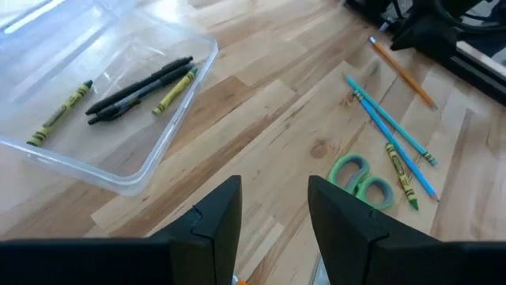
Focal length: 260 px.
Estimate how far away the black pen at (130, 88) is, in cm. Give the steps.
Real size ≈ 14.0 cm
Edges: (85, 113), (190, 56)
Size in pixels = √((190 - 85)² + (113 - 56)²) = 119 px
Depth = focal length · real size / size in pixels = 260 · 14.0 / 119 = 30.6 cm
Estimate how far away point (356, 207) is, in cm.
7.5
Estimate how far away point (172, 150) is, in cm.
26.4
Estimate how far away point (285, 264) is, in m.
0.231
